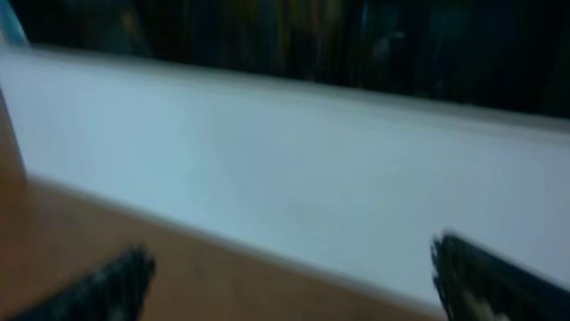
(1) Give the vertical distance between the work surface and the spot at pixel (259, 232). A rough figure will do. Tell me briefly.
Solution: Its height is 6 cm.
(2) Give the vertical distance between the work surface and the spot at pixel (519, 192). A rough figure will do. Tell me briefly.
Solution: Its height is 28 cm.
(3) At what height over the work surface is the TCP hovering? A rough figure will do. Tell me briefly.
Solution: The tips are 40 cm up.
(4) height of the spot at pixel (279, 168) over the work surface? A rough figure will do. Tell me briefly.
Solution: Its height is 23 cm.
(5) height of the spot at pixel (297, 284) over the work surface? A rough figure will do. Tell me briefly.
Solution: Its height is 0 cm.
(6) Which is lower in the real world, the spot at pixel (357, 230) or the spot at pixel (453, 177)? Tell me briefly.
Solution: The spot at pixel (357, 230) is lower.
